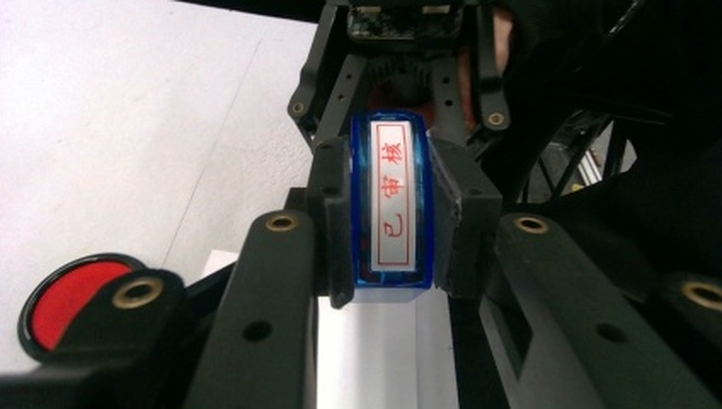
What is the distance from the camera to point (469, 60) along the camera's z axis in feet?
0.543

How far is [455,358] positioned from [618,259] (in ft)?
0.584

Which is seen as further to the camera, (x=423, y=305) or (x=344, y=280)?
(x=423, y=305)

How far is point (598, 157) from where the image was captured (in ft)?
3.519

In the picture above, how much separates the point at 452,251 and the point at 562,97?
1.129 ft

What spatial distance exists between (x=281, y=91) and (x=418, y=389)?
30.4cm

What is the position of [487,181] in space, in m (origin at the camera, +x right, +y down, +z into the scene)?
(0.032, -0.006, 0.092)

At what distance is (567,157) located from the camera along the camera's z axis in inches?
37.21

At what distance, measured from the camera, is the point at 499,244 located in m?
0.080

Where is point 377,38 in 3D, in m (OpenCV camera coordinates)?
(0.007, -0.074, 0.164)

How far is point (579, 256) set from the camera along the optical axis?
6.9 centimetres

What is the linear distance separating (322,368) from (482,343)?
11.0 centimetres

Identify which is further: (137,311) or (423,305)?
(423,305)

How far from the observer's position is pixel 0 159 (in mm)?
282

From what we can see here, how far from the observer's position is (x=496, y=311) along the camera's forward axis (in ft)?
0.272

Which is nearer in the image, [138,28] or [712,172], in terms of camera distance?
[712,172]

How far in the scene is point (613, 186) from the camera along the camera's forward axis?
36.4 centimetres
